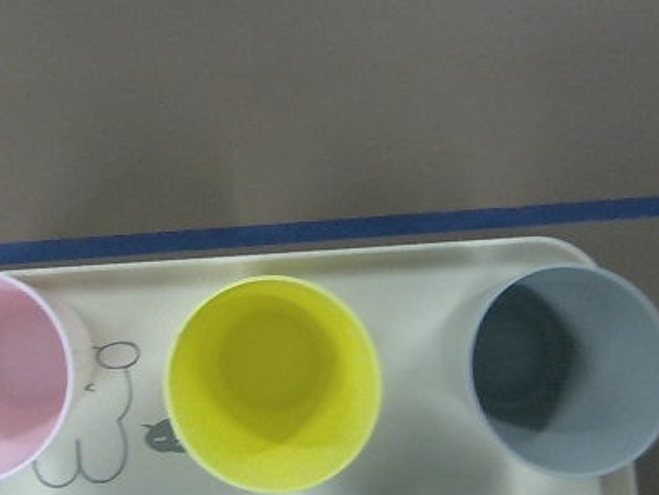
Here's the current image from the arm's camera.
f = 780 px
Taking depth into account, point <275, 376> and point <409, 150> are 4.9 inches apart.
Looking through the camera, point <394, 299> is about 14.3 inches away.
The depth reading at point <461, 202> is 14.7 inches.
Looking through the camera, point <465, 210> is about 14.7 inches away.
